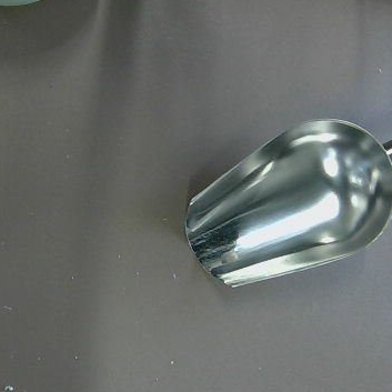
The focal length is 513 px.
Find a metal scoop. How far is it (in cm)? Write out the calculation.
Position in the image: (299, 202)
Opposite edges: (327, 120), (382, 230)
Size in the image = sqrt((382 - 327)**2 + (230 - 120)**2) = 123 px
Actual size ~ 8.6 cm
Distance = focal length * actual size / size in the image = 513 * 8.6 / 123 = 35.9 cm
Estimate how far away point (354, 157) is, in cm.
36.1
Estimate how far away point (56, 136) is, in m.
0.384
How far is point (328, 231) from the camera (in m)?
0.363
